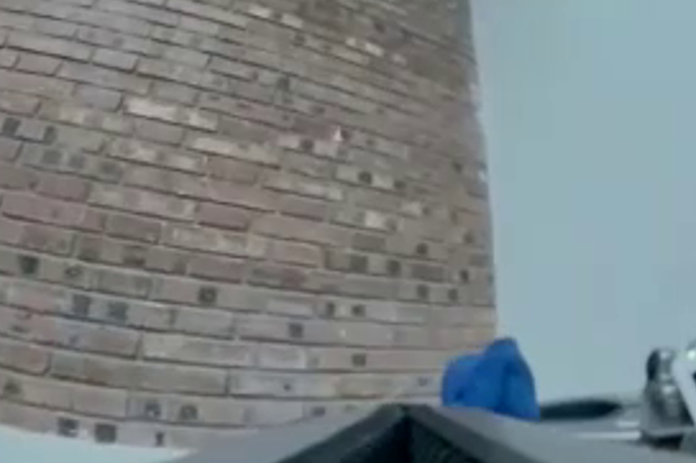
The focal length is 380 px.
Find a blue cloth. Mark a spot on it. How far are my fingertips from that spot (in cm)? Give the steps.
Where the fingertips would meet: at (412, 392), depth: about 11.0 cm
Blue cloth: at (492, 379), depth: about 22.9 cm
Ahead = object depth - fingertip depth = 22.9 - 11.0 = 11.9 cm
Right of the fingertips: about 6.0 cm
Down from the fingertips: about 5.2 cm
Distance = sqrt(ahead^2 + right^2 + down^2) = sqrt(11.9^2 + 6.0^2 + 5.2^2) = 14.3 cm
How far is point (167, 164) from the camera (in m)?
0.794
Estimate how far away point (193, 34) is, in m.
0.909
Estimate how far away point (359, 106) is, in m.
1.084
